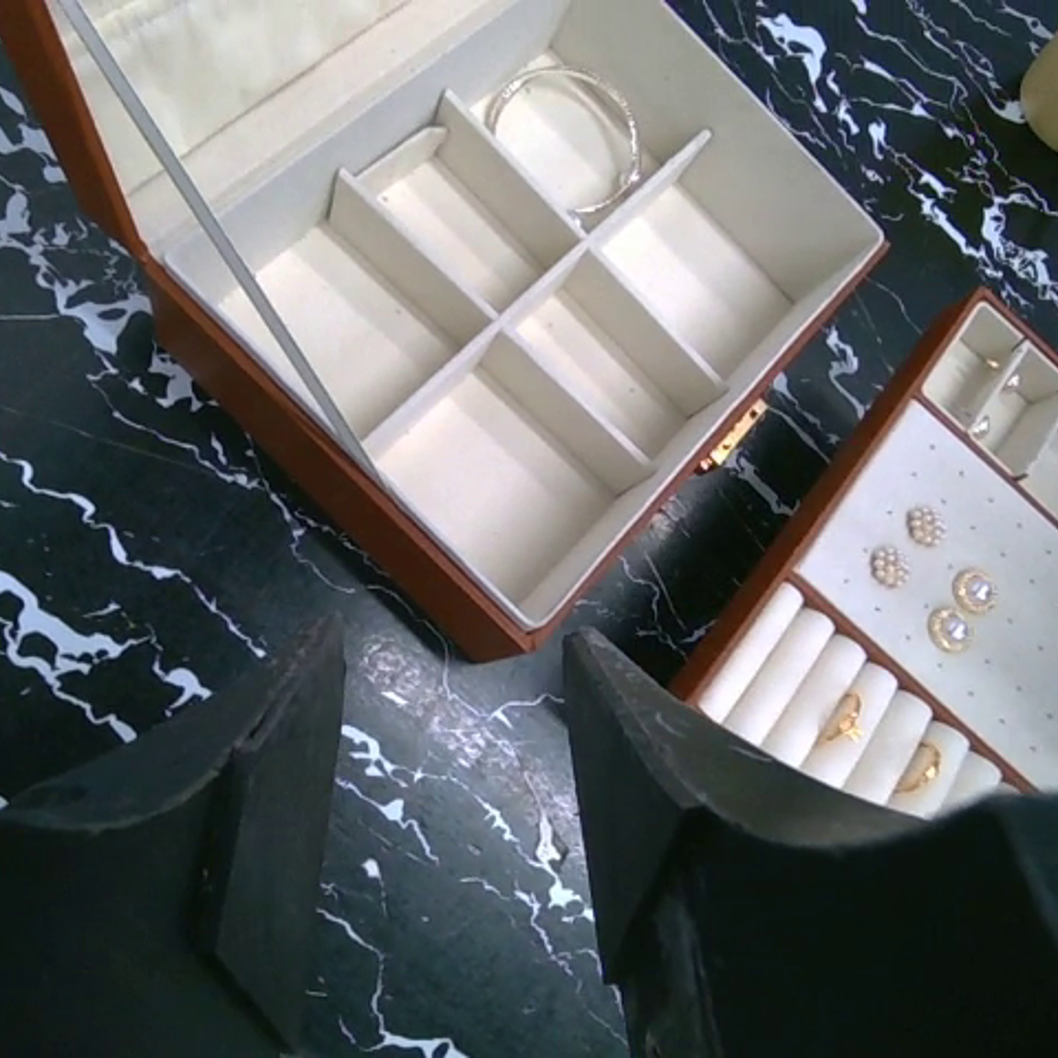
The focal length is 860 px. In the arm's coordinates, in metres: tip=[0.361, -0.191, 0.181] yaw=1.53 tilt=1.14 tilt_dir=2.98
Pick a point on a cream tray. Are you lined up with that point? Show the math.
Cream tray: pixel (532, 369)
Going straight down, the gripper lands at: (339, 705)
Offset right in the picture ~ 0.061 m
Offset up in the picture ~ 0.122 m
Picture right, in the arm's axes = (cos(yaw), sin(yaw)) = (cos(1.53), sin(1.53)) = (0.041, 0.999)
Picture up, in the arm's axes = (-sin(yaw), cos(yaw)) = (-0.999, 0.041)
Move = offset right * picture right + offset up * picture up = 0.061 * (0.041, 0.999) + 0.122 * (-0.999, 0.041) = (-0.119, 0.066) m
Goal = tip + move = (0.361, -0.191) + (-0.119, 0.066) = (0.242, -0.125) m
Distance to move = sqrt((-0.119)**2 + 0.066**2) = 0.136 m
Lined up (within 0.02 m)? 0.136 >= 0.02, so no
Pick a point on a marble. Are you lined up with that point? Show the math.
Marble: pixel (27, 545)
Going straight down, the gripper lands at: (339, 705)
Offset right in the picture ~ -0.109 m
Offset up in the picture ~ 0.050 m
Picture right, in the arm's axes = (cos(yaw), sin(yaw)) = (cos(1.53), sin(1.53)) = (0.041, 0.999)
Picture up, in the arm's axes = (-sin(yaw), cos(yaw)) = (-0.999, 0.041)
Move = offset right * picture right + offset up * picture up = -0.109 * (0.041, 0.999) + 0.050 * (-0.999, 0.041) = (-0.054, -0.107) m
Goal = tip + move = (0.361, -0.191) + (-0.054, -0.107) = (0.307, -0.298) m
Distance to move = sqrt((-0.054)**2 + (-0.107)**2) = 0.120 m
Lined up (within 0.02 m)? 0.120 >= 0.02, so no
